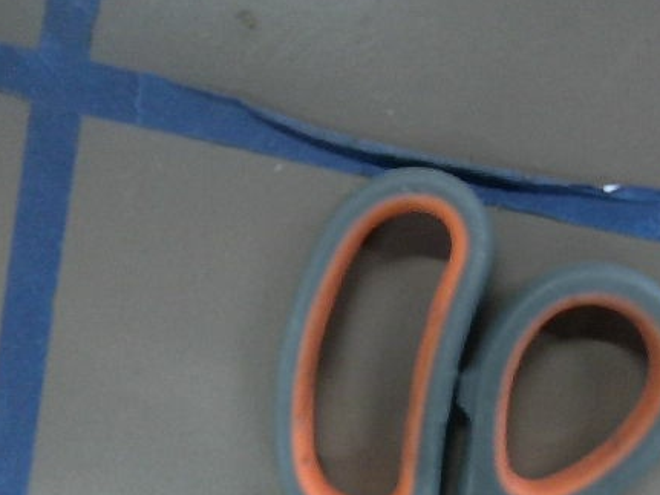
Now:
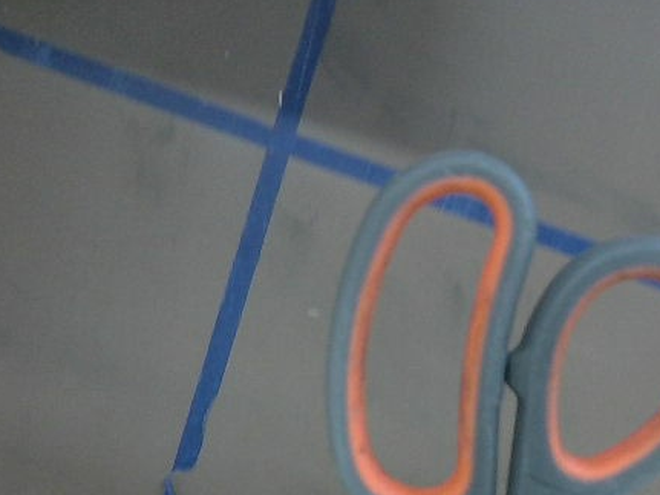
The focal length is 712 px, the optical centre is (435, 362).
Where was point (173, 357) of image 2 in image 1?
out of view
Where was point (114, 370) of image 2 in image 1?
out of view
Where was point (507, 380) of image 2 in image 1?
moved
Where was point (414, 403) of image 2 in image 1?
out of view
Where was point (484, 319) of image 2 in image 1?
moved
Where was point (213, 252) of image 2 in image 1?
out of view
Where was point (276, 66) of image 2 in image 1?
out of view
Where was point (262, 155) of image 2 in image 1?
out of view
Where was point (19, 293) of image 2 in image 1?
out of view
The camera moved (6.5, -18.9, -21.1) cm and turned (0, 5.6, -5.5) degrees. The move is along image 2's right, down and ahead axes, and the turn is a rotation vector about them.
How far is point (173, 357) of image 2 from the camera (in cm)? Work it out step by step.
Same point in image 1: out of view, so can't triangulate
Estimated depth ≈ 32.1 cm
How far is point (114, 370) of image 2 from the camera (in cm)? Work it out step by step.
Same point in image 1: out of view, so can't triangulate
Estimated depth ≈ 32.0 cm
